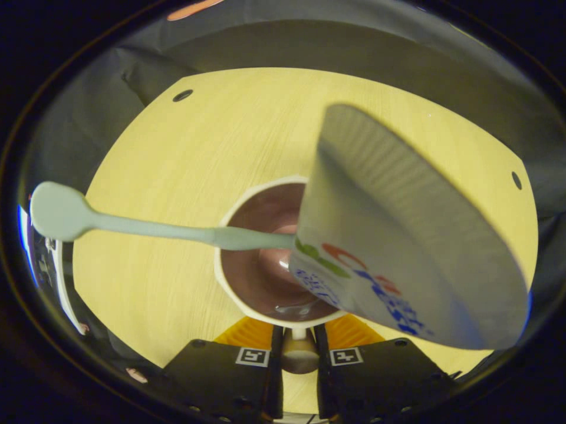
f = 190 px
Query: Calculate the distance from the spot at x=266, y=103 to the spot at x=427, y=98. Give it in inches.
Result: Looks like 14.9 in.
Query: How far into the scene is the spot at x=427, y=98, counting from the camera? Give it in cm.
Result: Looks like 26.1 cm.
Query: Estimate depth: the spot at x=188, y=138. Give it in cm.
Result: It's 26.7 cm away.
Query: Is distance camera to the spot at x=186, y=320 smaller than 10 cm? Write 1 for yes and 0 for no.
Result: 0
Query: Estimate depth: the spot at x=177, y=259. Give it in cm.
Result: I'd say 20.8 cm.
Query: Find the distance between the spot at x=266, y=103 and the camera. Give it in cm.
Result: Somewhere near 27.7 cm.
